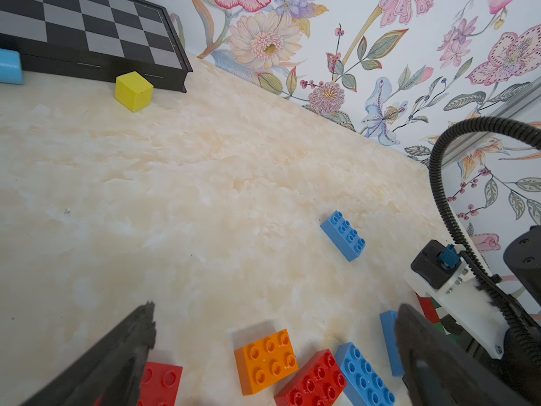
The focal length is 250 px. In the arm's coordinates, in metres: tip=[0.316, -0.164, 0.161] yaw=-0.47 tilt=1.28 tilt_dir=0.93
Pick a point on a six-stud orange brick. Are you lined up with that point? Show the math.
Six-stud orange brick: at (266, 357)
Where the gripper would land, going straight down: (184, 372)
Error right in the image ~ 0.065 m
Error up in the image ~ 0.014 m
Image right, in the arm's axes = (cos(yaw), sin(yaw)) = (cos(-0.47), sin(-0.47)) = (0.892, -0.453)
Image up, in the arm's axes = (-sin(yaw), cos(yaw)) = (0.453, 0.892)
Move = error right * image right + error up * image up = 0.065 * (0.892, -0.453) + 0.014 * (0.453, 0.892) = (0.064, -0.017) m
New position = tip + move = (0.316, -0.164) + (0.064, -0.017) = (0.380, -0.181) m
Distance to move = sqrt(0.064**2 + (-0.017)**2) = 0.066 m
Lined up (within 0.02 m)? 0.066 >= 0.02, so no
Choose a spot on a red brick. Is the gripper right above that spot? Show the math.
Red brick: at (158, 382)
Where the gripper would land, going straight down: (184, 372)
Error right in the image ~ -0.016 m
Error up in the image ~ -0.007 m
Image right, in the arm's axes = (cos(yaw), sin(yaw)) = (cos(-0.47), sin(-0.47)) = (0.892, -0.453)
Image up, in the arm's axes = (-sin(yaw), cos(yaw)) = (0.453, 0.892)
Move = error right * image right + error up * image up = -0.016 * (0.892, -0.453) + (-0.007) * (0.453, 0.892) = (-0.017, 0.001) m
New position = tip + move = (0.316, -0.164) + (-0.017, 0.001) = (0.299, -0.163) m
Distance to move = sqrt((-0.017)**2 + 0.001**2) = 0.017 m
Lined up (within 0.02 m)? 0.017 < 0.02, so yes
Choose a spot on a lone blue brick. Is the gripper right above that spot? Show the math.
Lone blue brick: at (342, 235)
Where the gripper would land, going straight down: (184, 372)
Error right in the image ~ 0.181 m
Error up in the image ~ 0.159 m
Image right, in the arm's axes = (cos(yaw), sin(yaw)) = (cos(-0.47), sin(-0.47)) = (0.892, -0.453)
Image up, in the arm's axes = (-sin(yaw), cos(yaw)) = (0.453, 0.892)
Move = error right * image right + error up * image up = 0.181 * (0.892, -0.453) + 0.159 * (0.453, 0.892) = (0.233, 0.060) m
New position = tip + move = (0.316, -0.164) + (0.233, 0.060) = (0.549, -0.104) m
Distance to move = sqrt(0.233**2 + 0.060**2) = 0.241 m
Lined up (within 0.02 m)? 0.241 >= 0.02, so no
